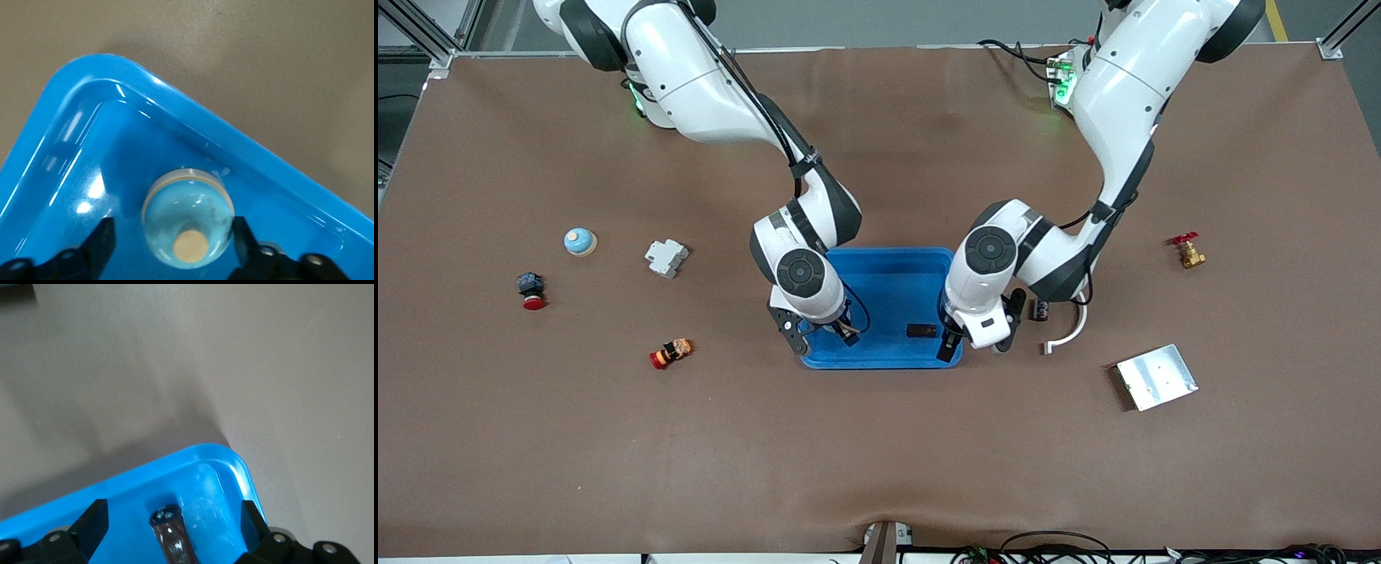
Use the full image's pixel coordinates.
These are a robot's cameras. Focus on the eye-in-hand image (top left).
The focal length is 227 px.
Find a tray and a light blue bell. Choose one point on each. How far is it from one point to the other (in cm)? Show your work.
Tray: at (87, 116), depth ≈ 14.4 cm
Light blue bell: at (188, 219), depth ≈ 13.2 cm
Offset across the image ≈ 8.9 cm
Depth offset = 14.4 − 13.2 = 1.2 cm
Total distance = √(offset across the image² + depth offset²) = √(8.9² + 1.2²) = 9.0 cm
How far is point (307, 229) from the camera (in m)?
0.176
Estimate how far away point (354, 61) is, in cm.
15.7
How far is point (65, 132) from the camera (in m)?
0.135
